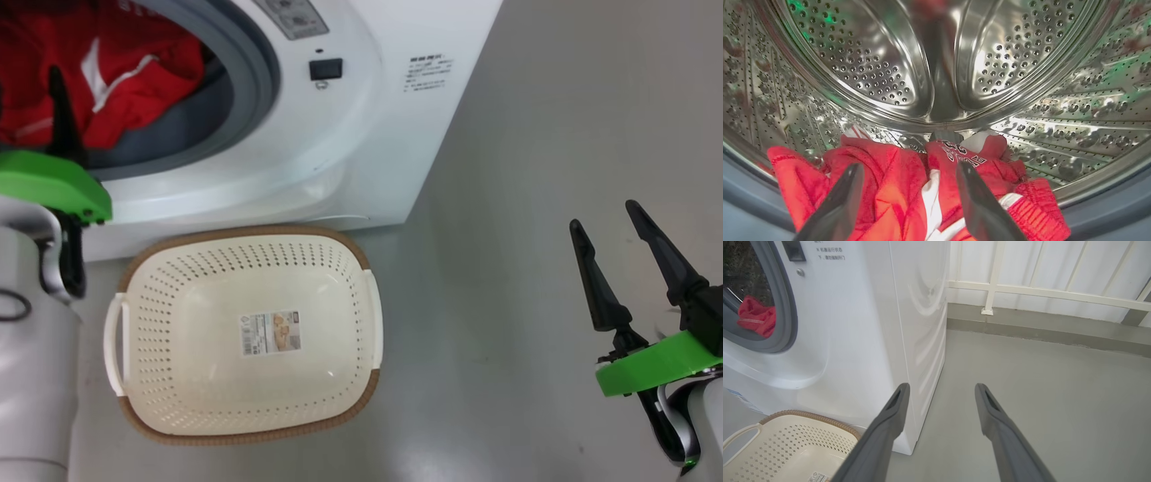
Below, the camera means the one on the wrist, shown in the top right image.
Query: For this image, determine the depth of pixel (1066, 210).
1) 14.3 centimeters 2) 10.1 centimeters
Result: 1)
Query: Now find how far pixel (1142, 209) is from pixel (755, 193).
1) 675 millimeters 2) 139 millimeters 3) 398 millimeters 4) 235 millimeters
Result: 4)
